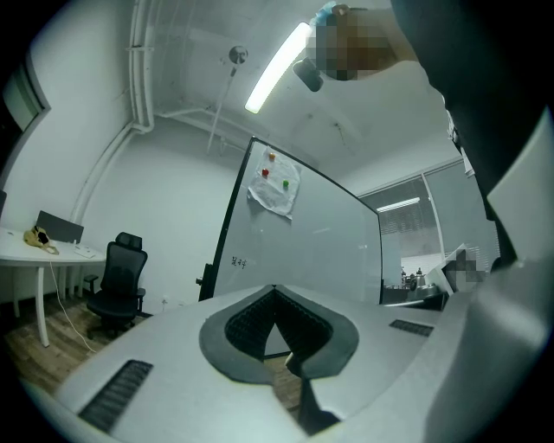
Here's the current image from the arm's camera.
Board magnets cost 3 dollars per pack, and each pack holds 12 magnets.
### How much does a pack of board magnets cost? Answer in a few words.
3 dollars

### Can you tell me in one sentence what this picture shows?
A fisheye view of an office with a large board on a stand, a desk and chair to the left, a person leaning in from the upper right, and a gripper in the foreground.

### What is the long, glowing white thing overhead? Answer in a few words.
A ceiling light

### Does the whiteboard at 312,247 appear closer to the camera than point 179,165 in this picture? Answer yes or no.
Yes

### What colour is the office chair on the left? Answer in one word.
Black

